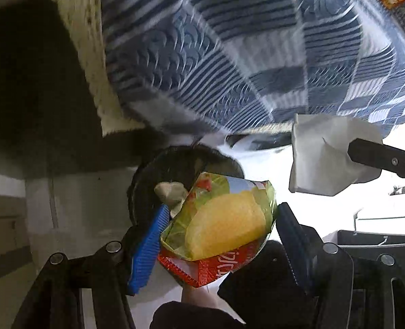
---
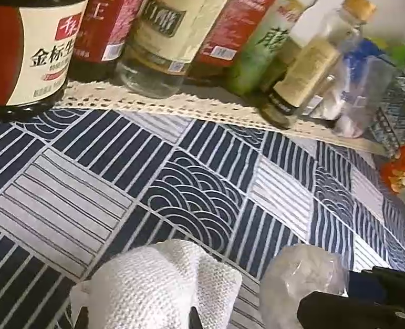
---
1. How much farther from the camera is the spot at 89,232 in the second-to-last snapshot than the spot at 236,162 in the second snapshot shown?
444 mm
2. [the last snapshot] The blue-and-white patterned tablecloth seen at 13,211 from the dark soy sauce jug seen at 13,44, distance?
105 mm
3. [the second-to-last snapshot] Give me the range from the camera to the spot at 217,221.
101 mm
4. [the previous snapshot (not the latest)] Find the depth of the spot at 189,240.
99 mm
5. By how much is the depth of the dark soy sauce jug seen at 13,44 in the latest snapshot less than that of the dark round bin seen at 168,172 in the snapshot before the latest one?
269 mm
